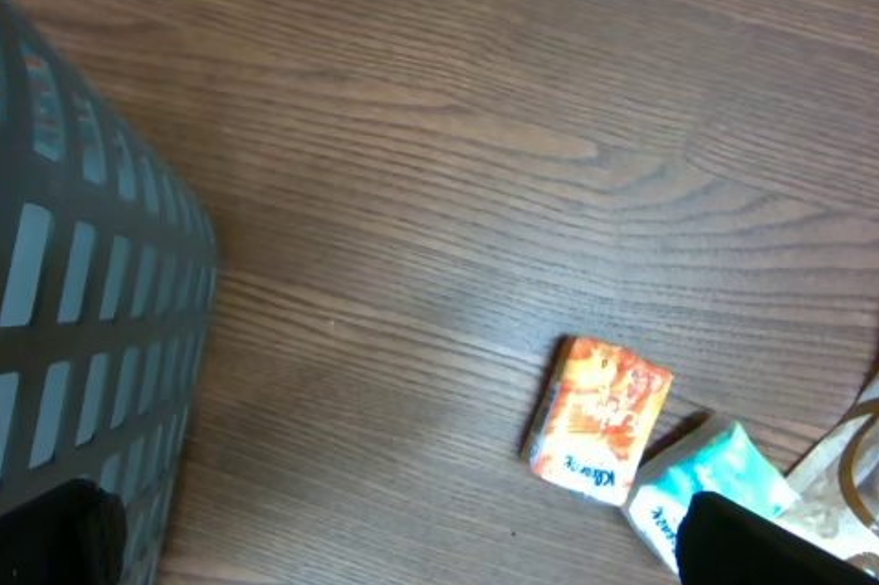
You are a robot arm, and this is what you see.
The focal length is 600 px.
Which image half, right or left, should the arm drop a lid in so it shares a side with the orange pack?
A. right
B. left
A
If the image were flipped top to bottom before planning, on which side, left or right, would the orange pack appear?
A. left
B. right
B
